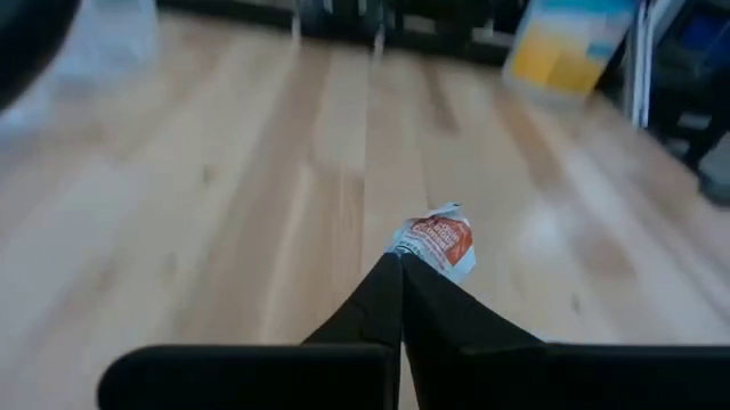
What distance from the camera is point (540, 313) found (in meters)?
0.193

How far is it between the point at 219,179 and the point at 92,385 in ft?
0.431

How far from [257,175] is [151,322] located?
0.376 feet

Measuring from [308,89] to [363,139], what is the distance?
0.098 meters

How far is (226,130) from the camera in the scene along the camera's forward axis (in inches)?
11.03

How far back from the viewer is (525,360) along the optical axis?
0.039m

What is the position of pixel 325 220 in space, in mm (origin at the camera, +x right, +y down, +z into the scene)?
(-25, 7, 222)

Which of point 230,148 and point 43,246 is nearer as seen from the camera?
point 43,246

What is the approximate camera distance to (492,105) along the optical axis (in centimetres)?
40.3

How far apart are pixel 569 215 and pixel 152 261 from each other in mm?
268

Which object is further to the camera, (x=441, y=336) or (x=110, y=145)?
(x=110, y=145)

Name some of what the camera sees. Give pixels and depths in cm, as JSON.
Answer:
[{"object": "red-printed packet", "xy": [439, 242], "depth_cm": 12.3}]

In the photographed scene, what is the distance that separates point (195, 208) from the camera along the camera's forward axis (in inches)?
8.36

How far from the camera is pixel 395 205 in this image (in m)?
0.244

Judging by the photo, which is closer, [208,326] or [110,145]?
[208,326]

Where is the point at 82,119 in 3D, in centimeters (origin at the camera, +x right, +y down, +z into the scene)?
(-20.4, -6.4, 26.2)

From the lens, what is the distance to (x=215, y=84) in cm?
33.5

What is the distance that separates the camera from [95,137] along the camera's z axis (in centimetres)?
24.8
